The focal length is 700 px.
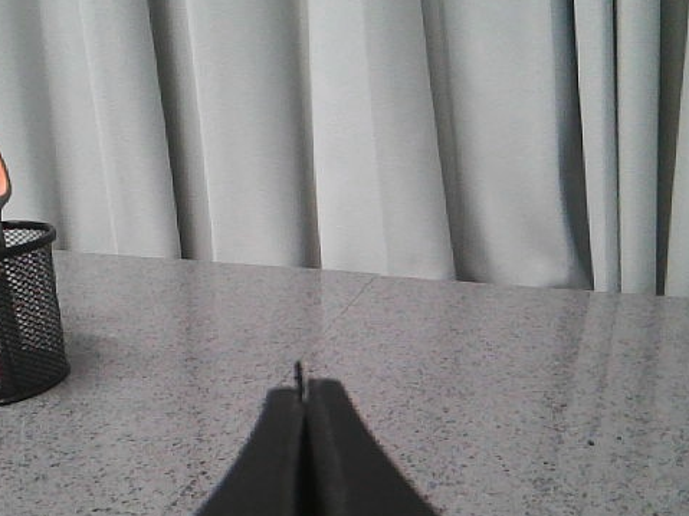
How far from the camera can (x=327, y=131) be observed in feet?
2.156

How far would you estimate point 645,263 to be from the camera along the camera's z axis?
0.612 meters

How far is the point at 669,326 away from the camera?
524mm

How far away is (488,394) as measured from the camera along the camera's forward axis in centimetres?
42.6

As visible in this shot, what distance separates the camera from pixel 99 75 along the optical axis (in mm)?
691

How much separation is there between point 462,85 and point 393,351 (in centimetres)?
27.1

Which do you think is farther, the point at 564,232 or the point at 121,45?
the point at 121,45

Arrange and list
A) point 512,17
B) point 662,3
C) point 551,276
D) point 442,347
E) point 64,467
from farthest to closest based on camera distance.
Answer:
point 551,276 > point 512,17 > point 662,3 > point 442,347 > point 64,467

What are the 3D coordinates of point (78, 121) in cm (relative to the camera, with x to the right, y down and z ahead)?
(-29.4, -15.1, 76.4)

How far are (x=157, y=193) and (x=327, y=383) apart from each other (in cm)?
65.0

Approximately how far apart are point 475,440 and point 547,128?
33.0 centimetres

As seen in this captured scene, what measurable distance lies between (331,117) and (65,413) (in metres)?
0.362

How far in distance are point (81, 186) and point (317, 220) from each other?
0.279m

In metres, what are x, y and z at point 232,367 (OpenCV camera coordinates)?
(-0.075, 0.073, 0.467)

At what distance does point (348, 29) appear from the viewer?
61.9 cm

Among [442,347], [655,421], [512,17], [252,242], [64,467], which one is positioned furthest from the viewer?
[252,242]

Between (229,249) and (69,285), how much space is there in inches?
6.29

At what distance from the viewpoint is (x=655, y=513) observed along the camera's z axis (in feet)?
1.038

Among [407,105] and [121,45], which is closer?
[407,105]

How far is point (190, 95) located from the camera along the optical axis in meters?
0.711

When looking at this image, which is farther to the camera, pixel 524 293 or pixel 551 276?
pixel 551 276

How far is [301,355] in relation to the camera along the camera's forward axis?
19.09 inches

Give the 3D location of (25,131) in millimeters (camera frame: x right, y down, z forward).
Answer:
(-349, -138, 755)
